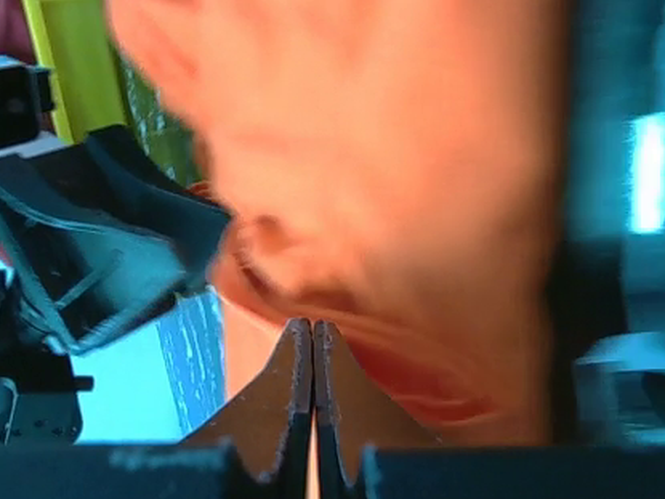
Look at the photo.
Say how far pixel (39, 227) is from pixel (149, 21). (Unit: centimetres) 11.9 centimetres
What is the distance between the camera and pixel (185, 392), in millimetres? 712 millimetres
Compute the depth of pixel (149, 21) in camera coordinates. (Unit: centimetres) 22.3 centimetres
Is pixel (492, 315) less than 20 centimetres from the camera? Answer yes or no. Yes
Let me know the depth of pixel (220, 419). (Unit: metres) 0.087 metres
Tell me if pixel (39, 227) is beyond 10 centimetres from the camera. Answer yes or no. Yes
